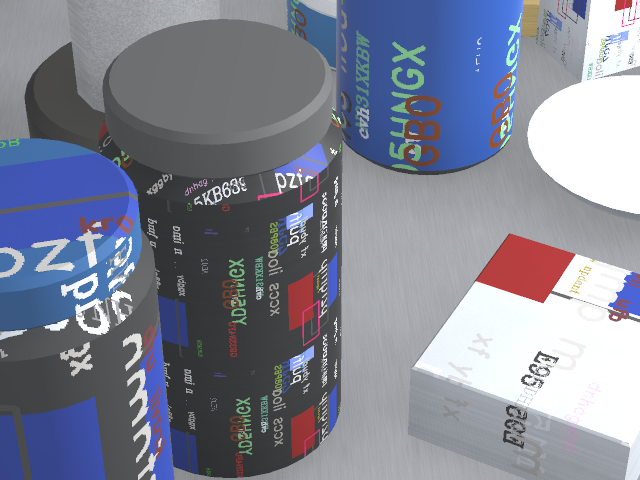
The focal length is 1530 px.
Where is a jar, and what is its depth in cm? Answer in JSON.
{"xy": [237, 234], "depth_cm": 42.4}
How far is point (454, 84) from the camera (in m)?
0.592
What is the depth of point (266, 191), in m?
0.420
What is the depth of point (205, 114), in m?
0.416
